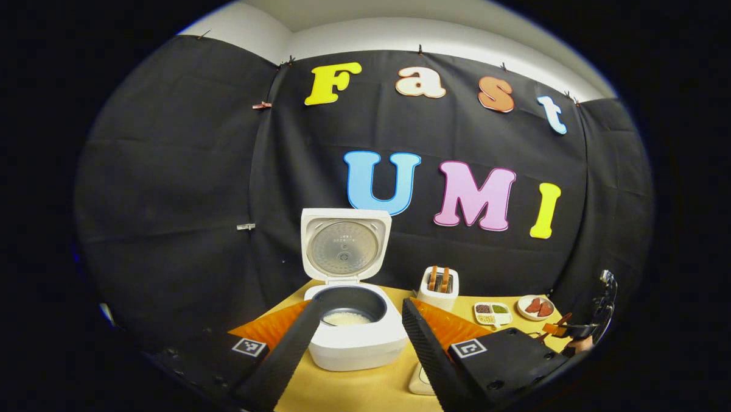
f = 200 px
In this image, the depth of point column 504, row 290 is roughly 66 cm.
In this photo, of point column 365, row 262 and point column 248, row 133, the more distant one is point column 248, row 133.
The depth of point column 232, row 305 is 74 cm.
